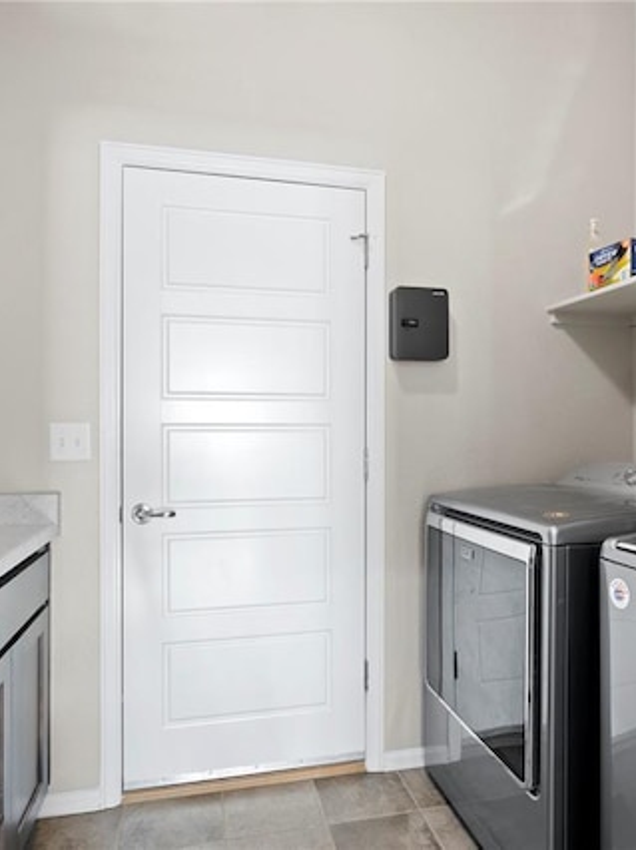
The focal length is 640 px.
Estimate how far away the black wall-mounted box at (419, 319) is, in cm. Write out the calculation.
Edges: (419, 286), (419, 362)
Physical span ≈ 26.2 cm
Span in pixels = 362 − 286 = 76 px
Distance from the camera = focal length × physical span / span in pixels = 640 × 26.2 / 76 = 220.6 cm
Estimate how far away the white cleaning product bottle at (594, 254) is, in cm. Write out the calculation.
Edges: (594, 217), (597, 289)
Physical span ≈ 25.8 cm
Span in pixels = √((597 − 594)² + (289 − 217)²) = 72 px
Distance from the camera = focal length × physical span / span in pixels = 640 × 25.8 / 72 = 229.3 cm
